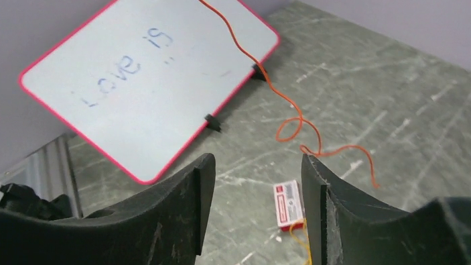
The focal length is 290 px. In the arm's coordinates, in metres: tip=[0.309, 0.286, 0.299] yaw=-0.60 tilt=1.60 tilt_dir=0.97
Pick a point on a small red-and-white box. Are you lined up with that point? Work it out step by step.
Small red-and-white box: pixel (286, 190)
Spot straight below the gripper: below the picture
Gap right in the picture ≈ -0.032 m
Gap up in the picture ≈ 0.137 m
Picture right, in the arm's axes = (cos(yaw), sin(yaw)) = (cos(-0.60), sin(-0.60)) = (0.825, -0.565)
Picture up, in the arm's axes = (-sin(yaw), cos(yaw)) = (0.565, 0.825)
Move = gap right × picture right + gap up × picture up = -0.032 × (0.825, -0.565) + 0.137 × (0.565, 0.825) = (0.051, 0.131) m
Goal = tip + move = (0.309, 0.286) + (0.051, 0.131) = (0.360, 0.417) m
Distance to move = √(0.051² + 0.131²) = 0.141 m
Lined up (within 0.02 m)? 0.141 ≥ 0.02, so no
